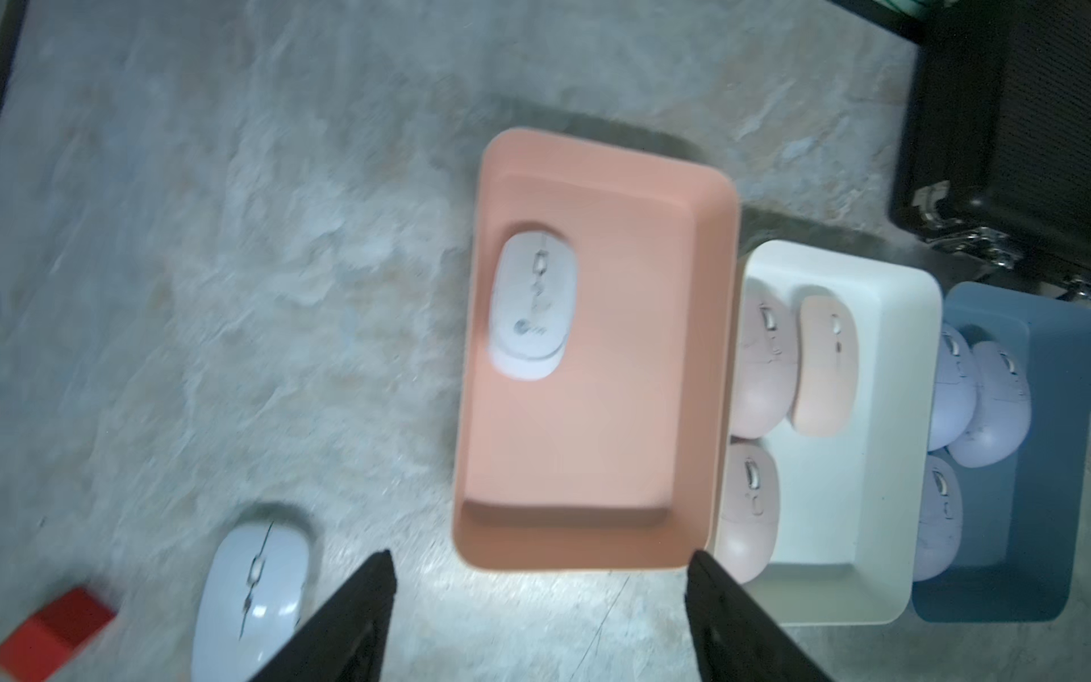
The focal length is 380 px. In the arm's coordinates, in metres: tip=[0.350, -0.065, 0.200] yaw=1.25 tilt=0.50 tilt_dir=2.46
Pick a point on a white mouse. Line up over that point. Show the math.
White mouse: pixel (532, 308)
Going straight down, the gripper lands at: (488, 419)
Gap right in the picture ≈ 0.027 m
Gap up in the picture ≈ 0.074 m
Picture right, in the arm's axes = (cos(yaw), sin(yaw)) = (cos(1.25), sin(1.25)) = (0.315, 0.949)
Picture up, in the arm's axes = (-sin(yaw), cos(yaw)) = (-0.949, 0.315)
Move = gap right · picture right + gap up · picture up = 0.027 · (0.315, 0.949) + 0.074 · (-0.949, 0.315) = (-0.062, 0.049) m
New position = tip + move = (0.350, -0.065) + (-0.062, 0.049) = (0.288, -0.016) m
Length of the move = √((-0.062)² + 0.049²) = 0.079 m
Lined up already (within 0.02 m)? 0.079 ≥ 0.02, so no
